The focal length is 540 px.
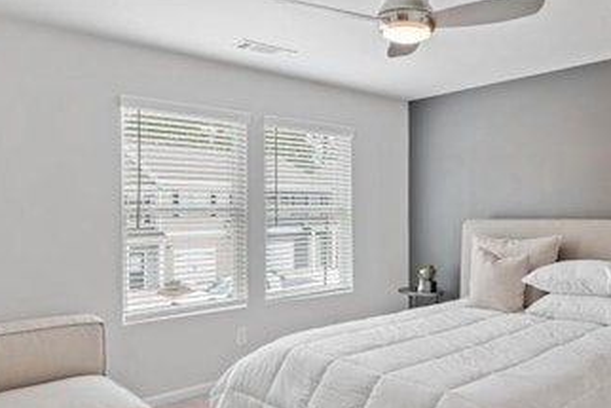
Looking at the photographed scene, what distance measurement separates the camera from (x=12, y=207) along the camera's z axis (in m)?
3.40

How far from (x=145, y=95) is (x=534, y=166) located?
9.76 ft

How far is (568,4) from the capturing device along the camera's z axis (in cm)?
271

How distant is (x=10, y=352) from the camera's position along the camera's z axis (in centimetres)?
303

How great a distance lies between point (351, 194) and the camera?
16.1ft

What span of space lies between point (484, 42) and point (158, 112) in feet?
7.39

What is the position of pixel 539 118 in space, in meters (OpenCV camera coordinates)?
(1.93, -0.70, 4.15)

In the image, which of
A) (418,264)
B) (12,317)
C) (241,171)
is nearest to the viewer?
(12,317)

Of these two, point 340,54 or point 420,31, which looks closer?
point 420,31

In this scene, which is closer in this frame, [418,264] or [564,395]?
[564,395]

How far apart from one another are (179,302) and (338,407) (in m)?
2.05

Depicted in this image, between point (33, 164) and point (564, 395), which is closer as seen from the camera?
point (564, 395)

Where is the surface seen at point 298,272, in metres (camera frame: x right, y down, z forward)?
(-0.02, 0.58, 4.64)

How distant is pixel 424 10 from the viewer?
236 cm

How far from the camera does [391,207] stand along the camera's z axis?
5186mm

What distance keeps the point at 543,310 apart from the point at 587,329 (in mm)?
418

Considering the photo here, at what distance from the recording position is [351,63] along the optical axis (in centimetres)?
401

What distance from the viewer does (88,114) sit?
3.65m

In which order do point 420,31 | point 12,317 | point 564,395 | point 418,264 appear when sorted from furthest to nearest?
point 418,264 > point 12,317 > point 420,31 > point 564,395

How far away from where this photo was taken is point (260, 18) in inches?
125

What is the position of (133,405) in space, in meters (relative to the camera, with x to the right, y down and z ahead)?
(-0.78, 0.95, 2.71)

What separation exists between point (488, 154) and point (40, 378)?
3598 mm

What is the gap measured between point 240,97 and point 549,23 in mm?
2296
